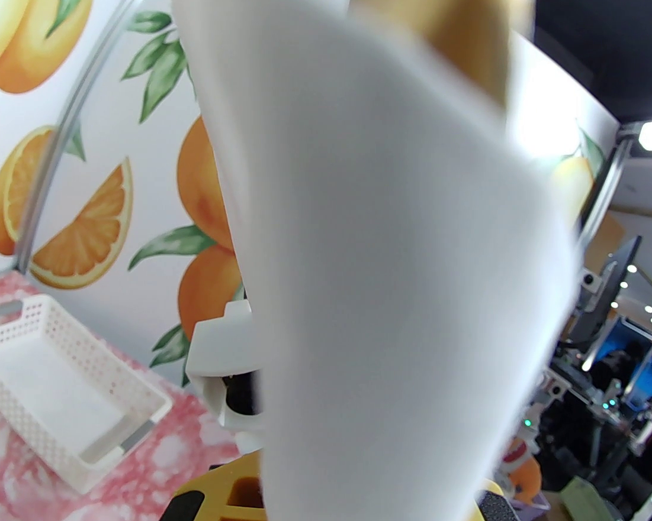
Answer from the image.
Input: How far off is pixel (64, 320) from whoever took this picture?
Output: 53.9 centimetres
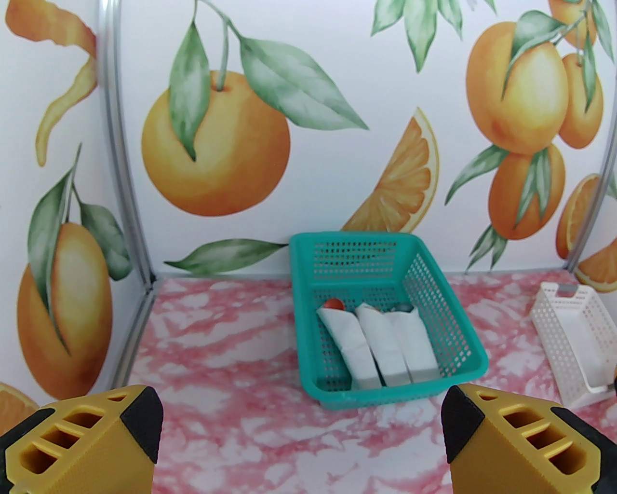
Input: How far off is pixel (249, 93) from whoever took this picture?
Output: 49.7 centimetres
